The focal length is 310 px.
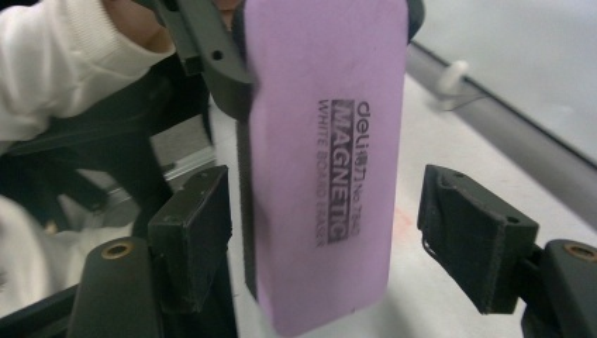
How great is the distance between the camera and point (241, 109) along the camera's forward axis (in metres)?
0.09

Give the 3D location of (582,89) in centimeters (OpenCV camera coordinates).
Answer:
(13.8, -3.8, 14.7)

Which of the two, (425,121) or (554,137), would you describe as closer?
(554,137)

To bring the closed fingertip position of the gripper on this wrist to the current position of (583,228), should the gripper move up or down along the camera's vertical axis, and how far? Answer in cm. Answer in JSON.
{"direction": "down", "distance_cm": 2.3}

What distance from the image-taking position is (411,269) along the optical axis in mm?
165

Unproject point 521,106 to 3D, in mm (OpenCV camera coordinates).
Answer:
(125, -35, 170)

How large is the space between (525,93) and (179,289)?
0.642ft

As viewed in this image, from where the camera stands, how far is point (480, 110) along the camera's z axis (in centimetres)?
21.7

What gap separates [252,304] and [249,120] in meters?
0.14

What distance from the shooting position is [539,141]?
18.7cm

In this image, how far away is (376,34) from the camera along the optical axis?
0.290 feet

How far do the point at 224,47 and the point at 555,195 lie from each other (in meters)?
0.19

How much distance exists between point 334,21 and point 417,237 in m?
0.14

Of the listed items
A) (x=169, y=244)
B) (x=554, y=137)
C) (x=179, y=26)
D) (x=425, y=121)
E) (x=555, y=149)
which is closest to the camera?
(x=169, y=244)

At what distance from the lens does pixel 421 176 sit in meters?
0.20

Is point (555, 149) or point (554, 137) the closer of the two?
point (554, 137)

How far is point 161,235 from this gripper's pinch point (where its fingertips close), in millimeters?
60

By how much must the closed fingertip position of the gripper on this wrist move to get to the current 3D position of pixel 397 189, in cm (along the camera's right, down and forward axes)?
(5.6, 0.7, 8.6)

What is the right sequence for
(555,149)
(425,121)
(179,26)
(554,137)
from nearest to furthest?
(179,26) → (554,137) → (555,149) → (425,121)

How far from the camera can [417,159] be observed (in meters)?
0.21

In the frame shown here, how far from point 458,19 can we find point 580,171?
0.12 meters

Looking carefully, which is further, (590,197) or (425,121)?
(425,121)

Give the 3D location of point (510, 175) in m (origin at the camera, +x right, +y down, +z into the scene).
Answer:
(0.126, 0.004, 0.180)

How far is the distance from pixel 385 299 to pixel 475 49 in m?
0.17

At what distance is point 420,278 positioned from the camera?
16.1 cm

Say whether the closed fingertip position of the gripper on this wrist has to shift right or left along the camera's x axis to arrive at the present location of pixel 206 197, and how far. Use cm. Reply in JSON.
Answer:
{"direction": "left", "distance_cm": 3.3}

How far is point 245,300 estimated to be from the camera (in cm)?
18.5
